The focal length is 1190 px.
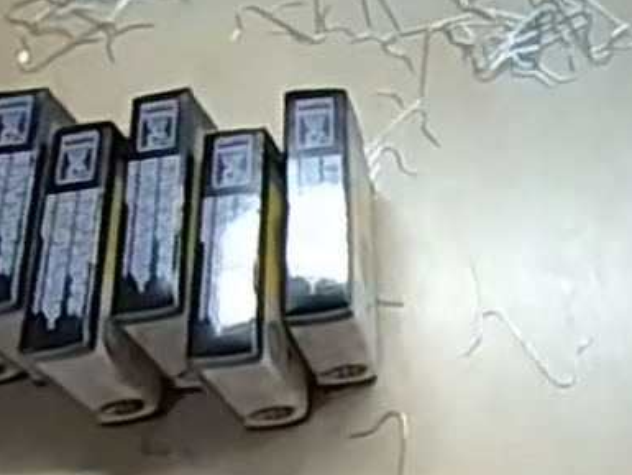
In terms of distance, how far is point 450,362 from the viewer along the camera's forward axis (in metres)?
0.371

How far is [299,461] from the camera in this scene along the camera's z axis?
0.371 m

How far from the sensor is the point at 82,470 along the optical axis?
1.272ft

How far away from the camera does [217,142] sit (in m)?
0.363

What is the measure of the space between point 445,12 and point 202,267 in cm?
15.0

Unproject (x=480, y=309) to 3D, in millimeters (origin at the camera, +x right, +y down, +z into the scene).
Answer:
(51, 23, 377)

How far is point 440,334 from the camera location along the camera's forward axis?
37.6 cm

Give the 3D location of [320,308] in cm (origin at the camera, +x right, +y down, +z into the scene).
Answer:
(0.2, 1.9, 33.5)

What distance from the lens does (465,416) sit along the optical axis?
0.363 metres

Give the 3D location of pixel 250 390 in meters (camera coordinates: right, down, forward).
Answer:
(-0.016, 0.041, 0.344)

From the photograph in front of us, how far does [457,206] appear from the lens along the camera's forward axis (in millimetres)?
397

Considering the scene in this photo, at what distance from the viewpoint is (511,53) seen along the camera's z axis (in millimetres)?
418

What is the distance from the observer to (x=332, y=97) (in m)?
0.360

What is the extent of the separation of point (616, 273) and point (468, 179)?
0.199 ft
